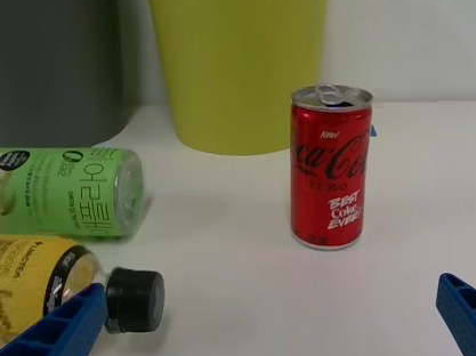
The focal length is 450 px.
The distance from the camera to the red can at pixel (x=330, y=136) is 26.9cm.
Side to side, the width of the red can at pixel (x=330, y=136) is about 4.8cm.
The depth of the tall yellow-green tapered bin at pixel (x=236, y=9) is 38.6cm.
